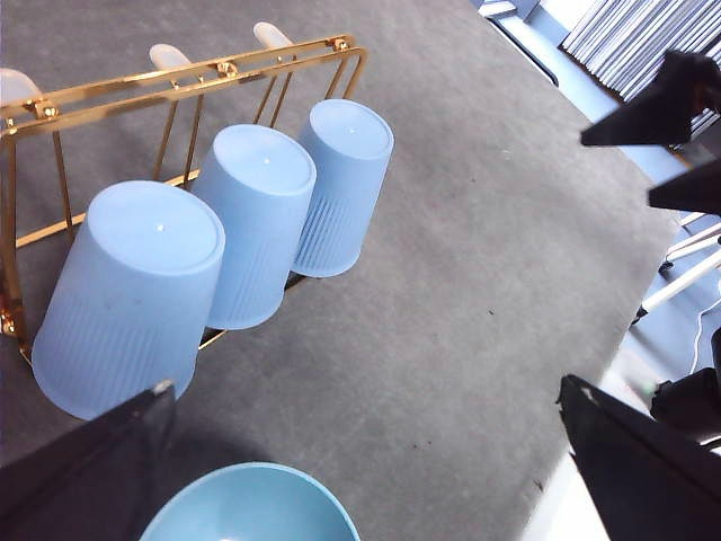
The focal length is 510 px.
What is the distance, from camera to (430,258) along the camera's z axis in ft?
1.684

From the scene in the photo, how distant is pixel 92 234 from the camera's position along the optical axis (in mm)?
209

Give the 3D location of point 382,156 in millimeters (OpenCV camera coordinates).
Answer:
(9, -73, 324)

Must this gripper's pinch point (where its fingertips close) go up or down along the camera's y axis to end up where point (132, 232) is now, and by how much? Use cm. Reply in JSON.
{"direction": "up", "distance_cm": 4.6}

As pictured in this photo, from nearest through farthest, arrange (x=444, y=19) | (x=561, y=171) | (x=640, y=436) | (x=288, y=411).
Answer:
(x=640, y=436)
(x=288, y=411)
(x=561, y=171)
(x=444, y=19)

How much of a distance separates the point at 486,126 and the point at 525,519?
1.636ft

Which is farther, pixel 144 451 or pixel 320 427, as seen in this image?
pixel 320 427

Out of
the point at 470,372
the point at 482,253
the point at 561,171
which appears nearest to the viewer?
the point at 470,372

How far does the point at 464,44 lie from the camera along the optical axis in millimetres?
815

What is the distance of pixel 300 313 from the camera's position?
0.409 m

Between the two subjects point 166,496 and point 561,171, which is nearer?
point 166,496

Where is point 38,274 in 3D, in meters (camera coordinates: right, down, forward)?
(-0.218, 0.002, 0.339)

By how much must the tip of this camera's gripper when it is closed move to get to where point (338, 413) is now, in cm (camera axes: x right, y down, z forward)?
(-2.3, 7.5, 25.4)

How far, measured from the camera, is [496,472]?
0.410 meters

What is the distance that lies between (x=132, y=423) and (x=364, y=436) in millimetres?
292

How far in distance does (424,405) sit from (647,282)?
41.9cm

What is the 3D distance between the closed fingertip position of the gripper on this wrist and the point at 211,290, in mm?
144

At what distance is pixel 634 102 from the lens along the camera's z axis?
28.4cm

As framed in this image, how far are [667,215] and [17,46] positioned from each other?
33.67 inches

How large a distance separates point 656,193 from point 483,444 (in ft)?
0.793

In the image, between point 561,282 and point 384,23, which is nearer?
point 561,282

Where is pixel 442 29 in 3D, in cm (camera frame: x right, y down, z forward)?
(11.5, -38.0, 81.0)

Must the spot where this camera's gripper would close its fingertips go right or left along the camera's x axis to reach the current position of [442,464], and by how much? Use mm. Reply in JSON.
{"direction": "right", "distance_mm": 55}

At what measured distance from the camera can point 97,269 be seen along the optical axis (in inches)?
8.35

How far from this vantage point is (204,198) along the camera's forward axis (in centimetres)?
27.7

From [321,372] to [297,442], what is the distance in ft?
0.184

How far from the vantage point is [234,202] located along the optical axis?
0.872ft
